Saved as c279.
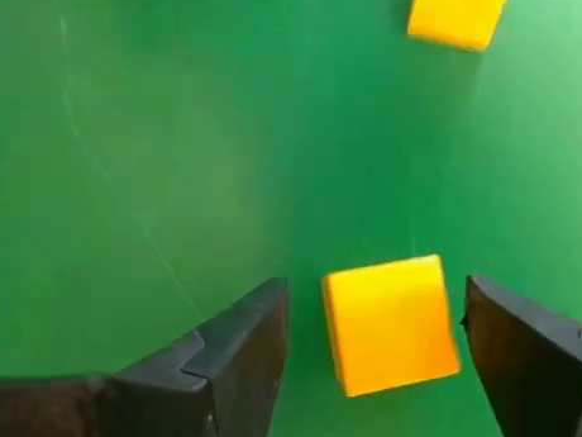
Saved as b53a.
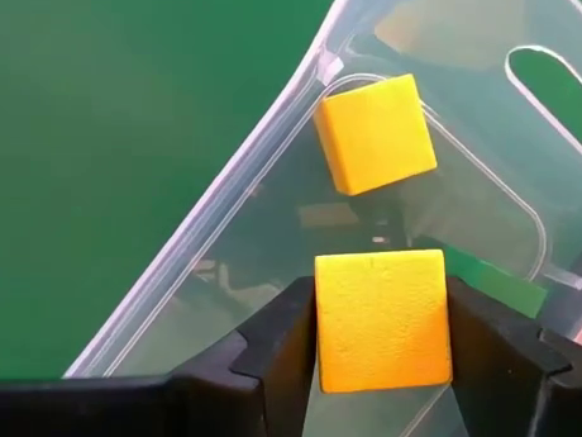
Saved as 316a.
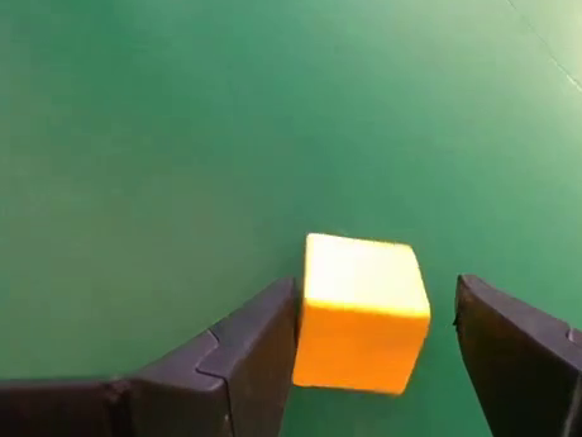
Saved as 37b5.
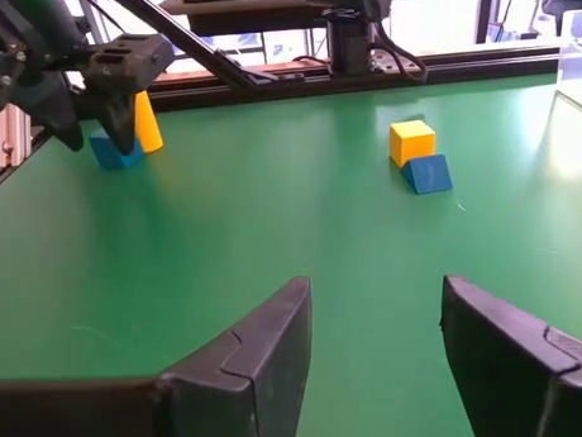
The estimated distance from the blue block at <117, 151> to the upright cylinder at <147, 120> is 4 centimeters.
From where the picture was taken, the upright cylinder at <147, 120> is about 41 centimeters away.
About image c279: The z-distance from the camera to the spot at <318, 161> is 13 centimeters.
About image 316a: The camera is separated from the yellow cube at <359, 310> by 9 centimeters.
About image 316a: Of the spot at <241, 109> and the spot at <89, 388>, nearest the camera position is the spot at <89, 388>.
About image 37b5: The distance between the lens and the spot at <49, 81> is 36 centimeters.
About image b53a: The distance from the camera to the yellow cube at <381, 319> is 9 centimeters.
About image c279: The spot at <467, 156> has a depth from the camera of 13 centimeters.
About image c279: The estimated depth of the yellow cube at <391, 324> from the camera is 10 centimeters.
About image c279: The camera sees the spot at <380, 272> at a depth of 11 centimeters.
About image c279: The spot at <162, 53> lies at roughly 14 centimeters from the camera.
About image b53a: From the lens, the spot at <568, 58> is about 15 centimeters away.
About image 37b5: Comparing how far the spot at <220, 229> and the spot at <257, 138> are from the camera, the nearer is the spot at <220, 229>.
